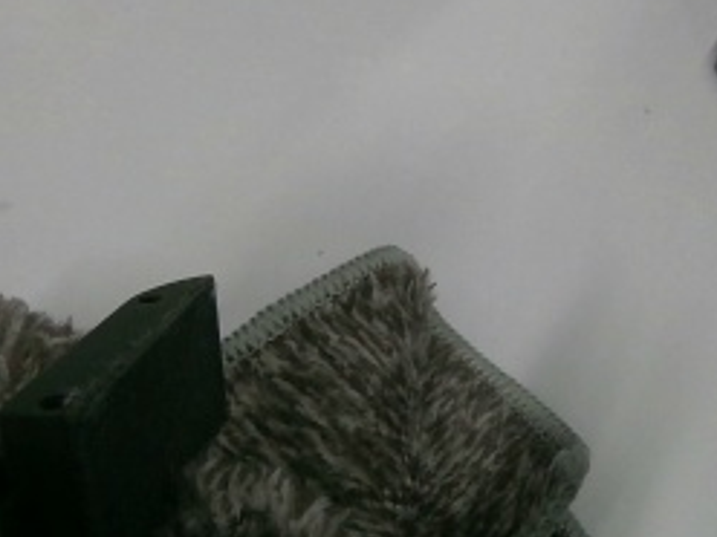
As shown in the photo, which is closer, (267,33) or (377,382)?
(377,382)

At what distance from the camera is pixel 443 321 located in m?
0.156

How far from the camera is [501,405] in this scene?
0.144 meters

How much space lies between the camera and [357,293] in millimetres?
141

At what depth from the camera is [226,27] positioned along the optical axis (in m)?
0.201

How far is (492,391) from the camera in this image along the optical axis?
0.480 feet

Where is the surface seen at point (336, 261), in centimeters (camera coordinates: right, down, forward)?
(-0.5, -0.2, 16.7)

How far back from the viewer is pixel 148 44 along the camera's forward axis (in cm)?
19.7

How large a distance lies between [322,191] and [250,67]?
4.9cm

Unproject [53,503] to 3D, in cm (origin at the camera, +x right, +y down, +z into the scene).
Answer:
(-3.2, 2.5, 7.1)

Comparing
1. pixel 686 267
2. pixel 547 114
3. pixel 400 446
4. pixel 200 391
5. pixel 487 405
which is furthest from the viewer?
pixel 547 114

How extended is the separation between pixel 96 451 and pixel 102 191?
11.6 centimetres

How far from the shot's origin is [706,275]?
167mm

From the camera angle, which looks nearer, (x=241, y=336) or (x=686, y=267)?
(x=241, y=336)

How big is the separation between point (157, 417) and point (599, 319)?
4.67 inches

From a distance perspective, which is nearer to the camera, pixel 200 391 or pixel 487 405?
pixel 200 391

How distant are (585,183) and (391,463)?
0.348 feet

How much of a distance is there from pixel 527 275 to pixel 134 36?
0.455ft

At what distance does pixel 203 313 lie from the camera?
97mm

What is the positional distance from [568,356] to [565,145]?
67 millimetres

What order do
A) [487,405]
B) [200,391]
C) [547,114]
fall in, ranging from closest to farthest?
[200,391]
[487,405]
[547,114]

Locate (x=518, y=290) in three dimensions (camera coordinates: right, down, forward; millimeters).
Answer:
(43, 6, 164)

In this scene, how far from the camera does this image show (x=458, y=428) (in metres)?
0.140
